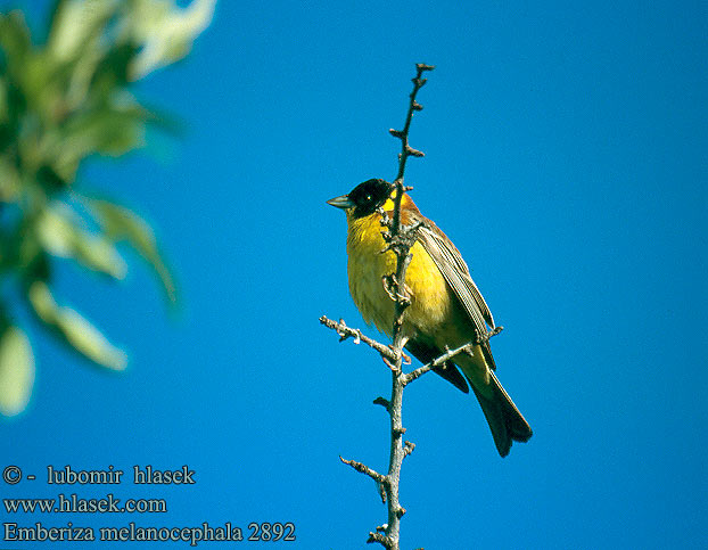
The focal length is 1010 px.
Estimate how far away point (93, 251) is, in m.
0.28
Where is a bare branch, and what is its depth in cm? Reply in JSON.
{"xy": [357, 337], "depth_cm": 45.8}
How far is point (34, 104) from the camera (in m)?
0.27
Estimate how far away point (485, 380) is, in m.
0.62
